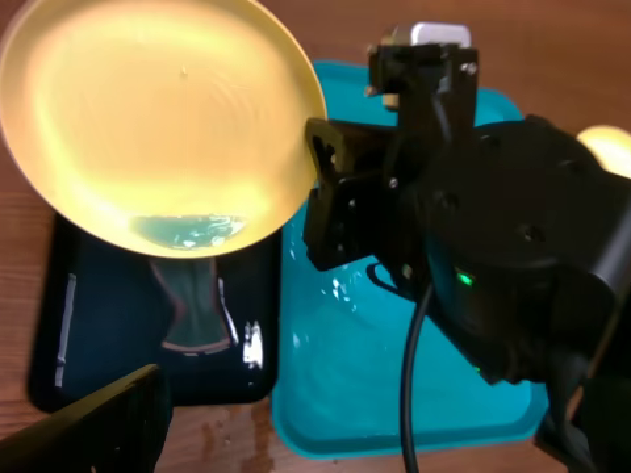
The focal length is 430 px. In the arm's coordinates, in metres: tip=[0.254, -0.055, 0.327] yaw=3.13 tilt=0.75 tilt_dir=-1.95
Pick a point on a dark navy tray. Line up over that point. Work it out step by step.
Dark navy tray: pixel (88, 343)
Spot straight below the gripper: (265, 351)
Offset right in the picture ~ -0.147 m
Offset up in the picture ~ 0.005 m
Picture right, in the arm's axes = (cos(yaw), sin(yaw)) = (cos(3.13), sin(3.13)) = (-1.000, 0.012)
Picture up, in the arm's axes = (-sin(yaw), cos(yaw)) = (-0.012, -1.000)
Move = offset right * picture right + offset up * picture up = -0.147 * (-1.000, 0.012) + 0.005 * (-0.012, -1.000) = (0.147, -0.007) m
Target = tip + move = (0.254, -0.055) + (0.147, -0.007) = (0.401, -0.062) m
Distance to move = sqrt(0.147**2 + (-0.007)**2) = 0.147 m
Lined up already (within 0.02 m)? 0.147 >= 0.02, so no
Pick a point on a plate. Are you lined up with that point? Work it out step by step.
Plate: pixel (155, 118)
Spot straight below the gripper: (265, 351)
Offset right in the picture ~ -0.089 m
Offset up in the picture ~ 0.144 m
Picture right, in the arm's axes = (cos(yaw), sin(yaw)) = (cos(3.13), sin(3.13)) = (-1.000, 0.012)
Picture up, in the arm's axes = (-sin(yaw), cos(yaw)) = (-0.012, -1.000)
Move = offset right * picture right + offset up * picture up = -0.089 * (-1.000, 0.012) + 0.144 * (-0.012, -1.000) = (0.087, -0.145) m
Target = tip + move = (0.254, -0.055) + (0.087, -0.145) = (0.341, -0.200) m
Distance to move = sqrt(0.087**2 + (-0.145)**2) = 0.169 m
Lined up (within 0.02 m)? 0.169 >= 0.02, so no
